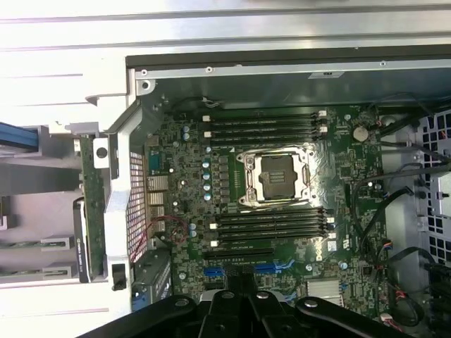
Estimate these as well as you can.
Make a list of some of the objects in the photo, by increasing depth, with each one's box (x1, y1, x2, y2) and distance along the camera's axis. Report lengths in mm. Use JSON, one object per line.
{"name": "black cable", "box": [381, 141, 451, 163], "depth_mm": 342}
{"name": "black cable", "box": [360, 187, 414, 253], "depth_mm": 347}
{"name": "black cable", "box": [392, 296, 425, 327], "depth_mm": 351}
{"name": "black cable", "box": [380, 246, 435, 265], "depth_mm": 355}
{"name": "black memory slot", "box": [203, 248, 274, 260], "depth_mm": 356}
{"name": "green circuit board", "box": [146, 106, 382, 318], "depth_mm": 360}
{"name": "black memory slot", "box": [218, 227, 326, 242], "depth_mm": 361}
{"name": "silver CPU socket", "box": [236, 146, 315, 208], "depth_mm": 361}

